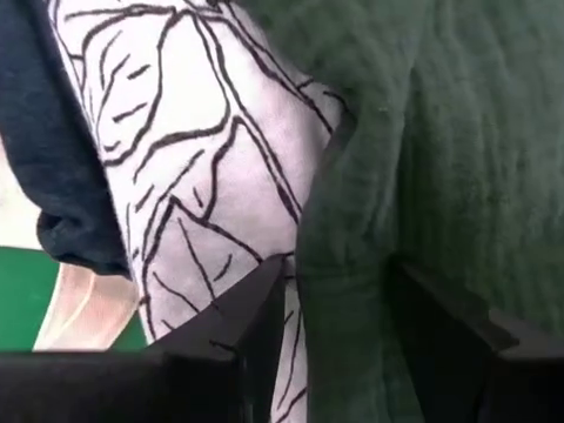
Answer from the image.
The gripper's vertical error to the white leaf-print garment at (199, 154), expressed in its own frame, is 4 centimeters up.
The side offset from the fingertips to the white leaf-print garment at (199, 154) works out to 3 centimeters to the left.
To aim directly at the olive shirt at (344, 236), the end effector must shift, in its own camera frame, up.
